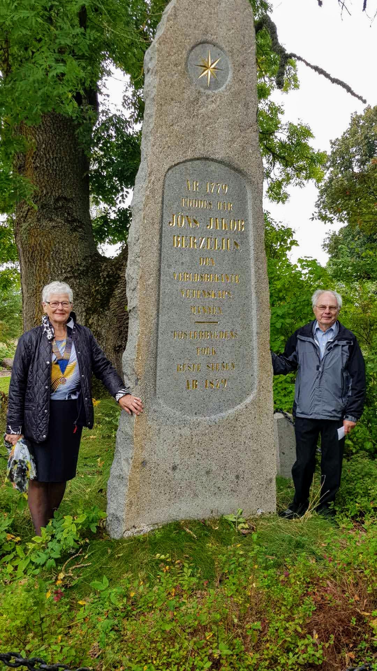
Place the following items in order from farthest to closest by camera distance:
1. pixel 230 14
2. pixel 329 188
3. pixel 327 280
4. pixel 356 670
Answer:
pixel 329 188, pixel 327 280, pixel 230 14, pixel 356 670

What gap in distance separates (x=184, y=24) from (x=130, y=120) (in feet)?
17.4

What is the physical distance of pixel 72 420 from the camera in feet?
12.0

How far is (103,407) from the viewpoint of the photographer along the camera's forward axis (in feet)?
26.5

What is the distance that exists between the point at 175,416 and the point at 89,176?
20.3 feet

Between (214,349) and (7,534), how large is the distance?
6.75ft

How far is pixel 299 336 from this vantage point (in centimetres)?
441

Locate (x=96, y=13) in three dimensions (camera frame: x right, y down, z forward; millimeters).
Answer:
(-1333, -4648, 7594)

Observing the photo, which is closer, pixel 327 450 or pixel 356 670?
pixel 356 670

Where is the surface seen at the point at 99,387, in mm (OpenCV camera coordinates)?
(-1493, 874, 8836)

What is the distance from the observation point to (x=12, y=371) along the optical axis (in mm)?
3549

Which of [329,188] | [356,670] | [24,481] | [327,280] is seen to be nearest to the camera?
[356,670]

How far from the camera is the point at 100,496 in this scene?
181 inches

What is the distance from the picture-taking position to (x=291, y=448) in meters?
5.68

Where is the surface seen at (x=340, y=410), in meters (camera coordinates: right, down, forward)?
(1.22, 0.60, 4.21)

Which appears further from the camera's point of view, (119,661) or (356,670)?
(119,661)

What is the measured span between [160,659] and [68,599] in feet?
3.18

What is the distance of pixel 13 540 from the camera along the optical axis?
380 cm

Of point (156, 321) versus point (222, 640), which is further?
point (156, 321)

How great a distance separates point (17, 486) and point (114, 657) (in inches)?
53.9

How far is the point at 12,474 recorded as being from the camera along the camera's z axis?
3502 millimetres

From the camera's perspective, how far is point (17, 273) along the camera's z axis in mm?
12250

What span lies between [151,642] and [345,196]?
7.99 meters
